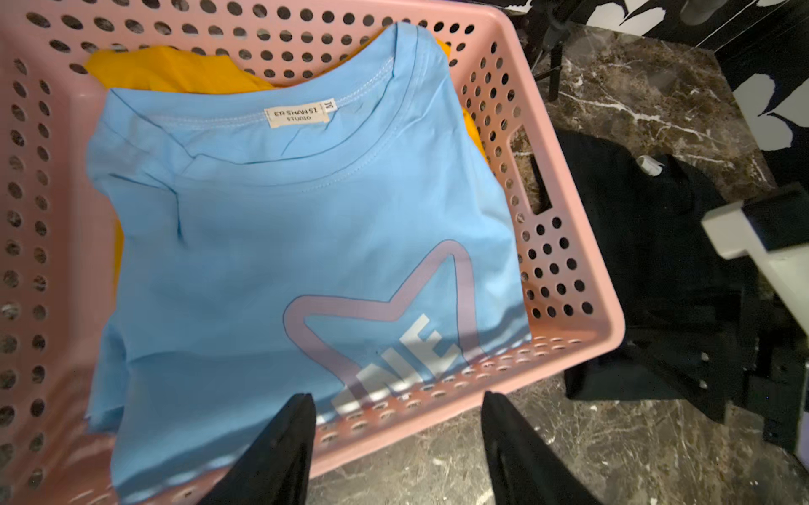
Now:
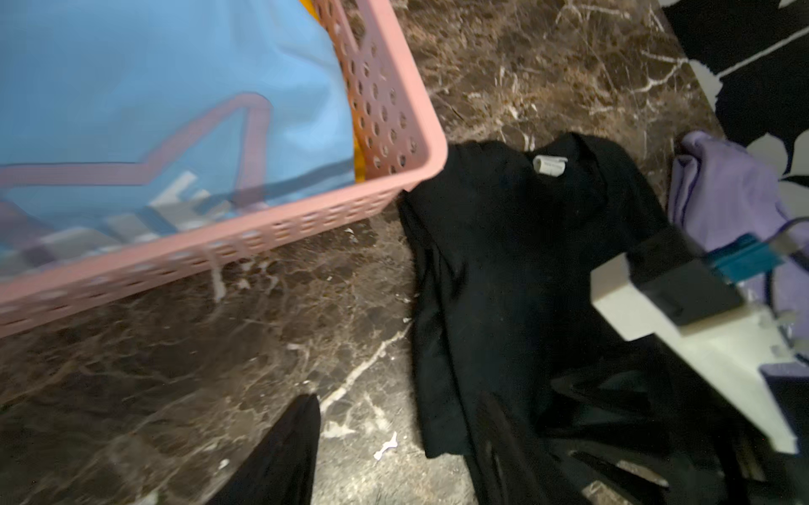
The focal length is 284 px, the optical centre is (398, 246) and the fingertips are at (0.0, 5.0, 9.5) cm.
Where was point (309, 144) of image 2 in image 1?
[498, 290]
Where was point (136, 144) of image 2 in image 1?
[382, 285]
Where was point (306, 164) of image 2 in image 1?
[499, 310]
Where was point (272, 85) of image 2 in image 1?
[465, 233]
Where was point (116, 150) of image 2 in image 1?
[369, 289]
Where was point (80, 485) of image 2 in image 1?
out of view
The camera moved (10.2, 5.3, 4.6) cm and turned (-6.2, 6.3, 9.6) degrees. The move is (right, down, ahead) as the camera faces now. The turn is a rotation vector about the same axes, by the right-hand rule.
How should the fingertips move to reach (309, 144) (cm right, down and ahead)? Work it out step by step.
Same point in image 1: (498, 290)
Lens distortion: small
With the camera's turn undone = (498, 290) rotated by (6.2, -6.3, -9.6) degrees = (467, 244)
Parallax in x = 467 - 309 = 158 px
Pixels from centre = 467 - 398 = 69 px
Depth = (focal length * move right - pixels from centre * move ahead) / parallax = (284 * 10.2 - 69 * 4.6) / 158 = (2896.8 - 317.4) / 158 = 2579.4 / 158 = 16.3 cm
Right of the camera ≈ -5.1 cm
Down from the camera ≈ -5.5 cm
From the fingertips = (right, down, depth) - fingertips = (-5.1, -5.5, 16.3) - (0.0, 5.0, 9.5) = (-5.1, -10.5, 6.8) cm
Would the fingertips close on that exact spot? no
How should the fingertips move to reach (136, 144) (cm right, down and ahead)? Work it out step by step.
Same point in image 1: (382, 285)
Lens distortion: small
With the camera's turn undone = (382, 285) rotated by (6.2, -6.3, -9.6) degrees = (355, 259)
Parallax in x = 355 - 136 = 219 px
Pixels from centre = 355 - 398 = -43 px
Depth = (focal length * move right - pixels from centre * move ahead) / parallax = (284 * 10.2 - (-43) * 4.6) / 219 = (2896.8 - (-197.8)) / 219 = 3094.6 / 219 = 14.1 cm
Right of the camera ≈ -13.1 cm
Down from the camera ≈ -4.8 cm
From the fingertips = (right, down, depth) - fingertips = (-13.1, -4.8, 14.1) - (0.0, 5.0, 9.5) = (-13.1, -9.8, 4.6) cm
Would the fingertips close on that exact spot? no
